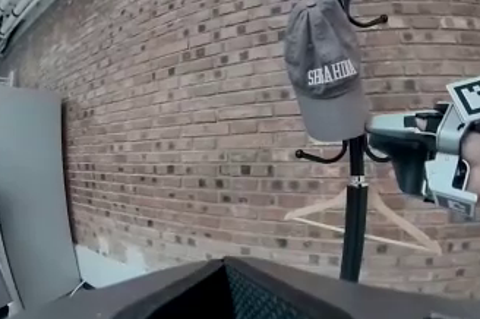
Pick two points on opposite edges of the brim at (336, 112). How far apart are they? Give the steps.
Actual size ≈ 12.3 cm
Edge pixels: (303, 119), (367, 107)
Size in pixels = √((367 - 303)² + (119 - 107)²) = 65 px
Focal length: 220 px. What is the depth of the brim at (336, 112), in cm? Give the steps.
Distance from the camera = focal length · actual size / size in pixels = 220 · 12.3 / 65 = 41.6 cm
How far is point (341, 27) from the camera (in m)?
0.34
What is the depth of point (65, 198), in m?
1.34
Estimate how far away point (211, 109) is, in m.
0.95
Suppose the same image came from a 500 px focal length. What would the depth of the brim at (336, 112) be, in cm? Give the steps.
Distance from the camera = focal length · actual size / size in pixels = 500 · 12.3 / 65 = 94.6 cm
